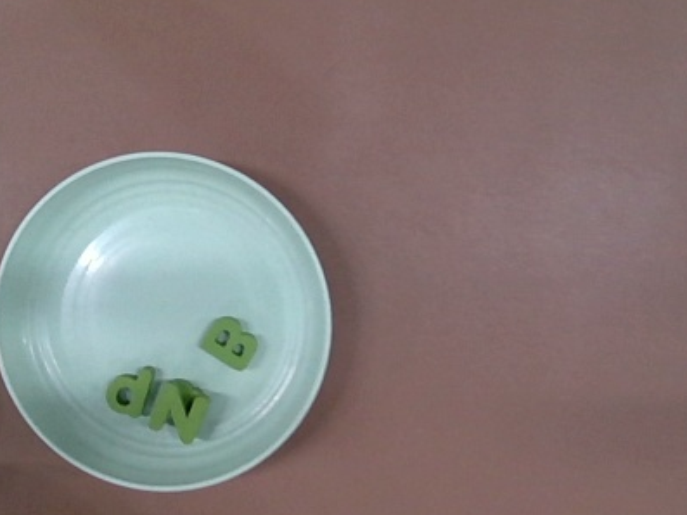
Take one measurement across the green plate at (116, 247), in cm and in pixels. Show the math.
Real size ≈ 19.8 cm
Edges: (161, 152), (161, 491)
Size in pixels = 491 − 152 = 339 px
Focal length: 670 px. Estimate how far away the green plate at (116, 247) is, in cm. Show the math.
Depth = focal length × real size ÷ size in pixels = 670 × 19.8 ÷ 339 = 39.1 cm
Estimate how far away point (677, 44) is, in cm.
39.7
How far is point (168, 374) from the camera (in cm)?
41.3
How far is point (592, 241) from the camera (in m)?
0.407
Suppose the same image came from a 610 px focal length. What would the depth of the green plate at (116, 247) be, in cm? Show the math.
Depth = focal length × real size ÷ size in pixels = 610 × 19.8 ÷ 339 = 35.6 cm
